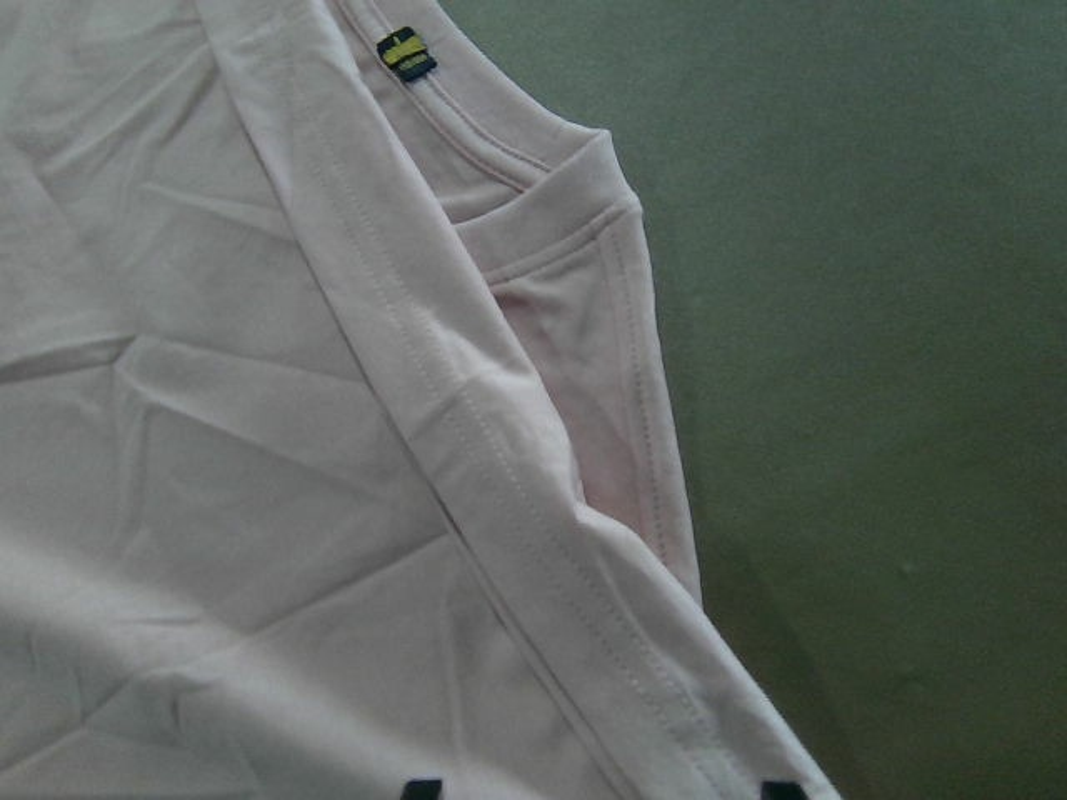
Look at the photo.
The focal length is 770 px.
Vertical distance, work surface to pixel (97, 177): 0.0 cm
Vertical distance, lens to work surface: 18.7 cm
